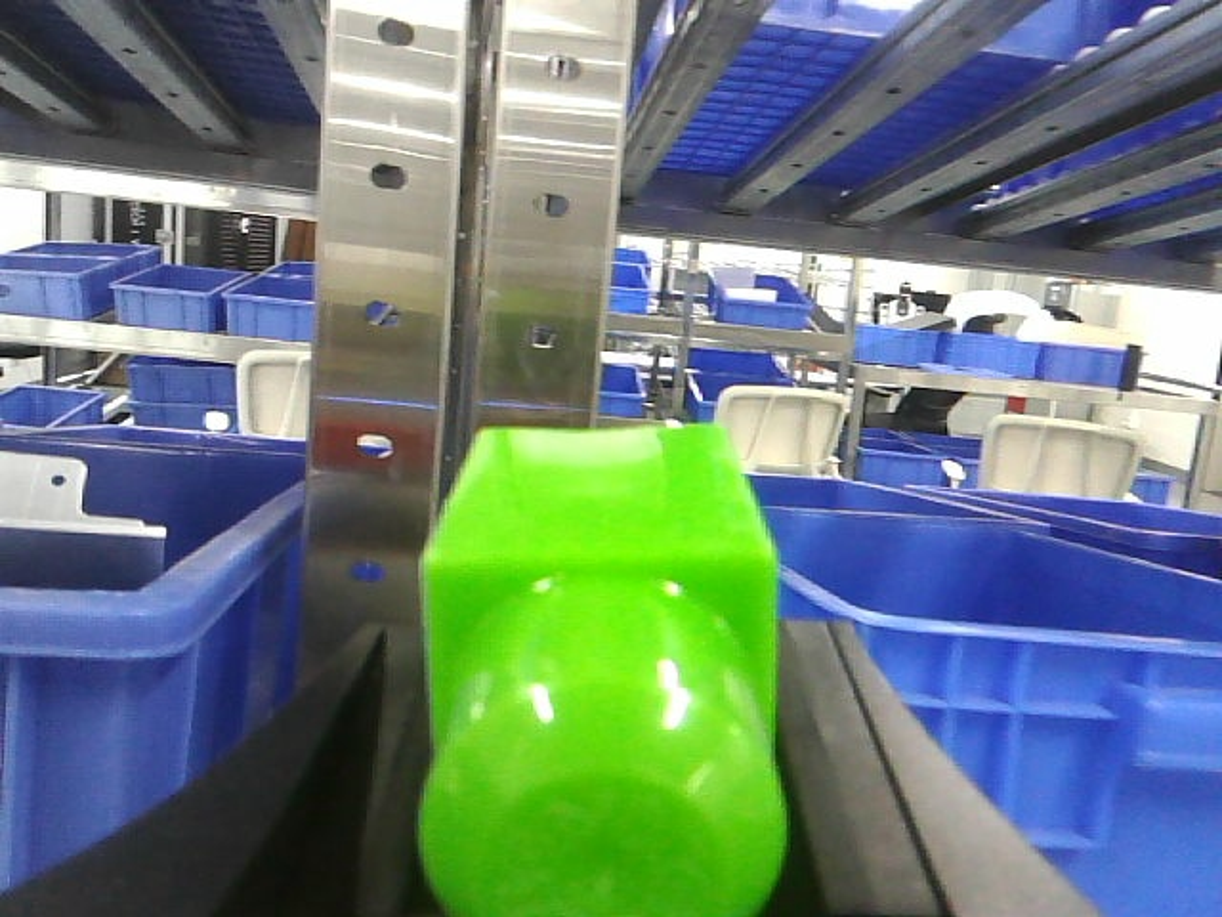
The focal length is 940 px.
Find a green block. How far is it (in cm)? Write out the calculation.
Pixel: (602, 574)
Edge pixels: (428, 670), (776, 670)
Apparent size = 776 - 428 = 348 px
Real size ≈ 3.2 cm
Distance from the camera = focal length * real size / apparent size = 940 * 3.2 / 348 = 8.6 cm
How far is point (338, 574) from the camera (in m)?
0.377
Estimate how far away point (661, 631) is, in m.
0.082
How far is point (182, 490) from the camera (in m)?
0.670
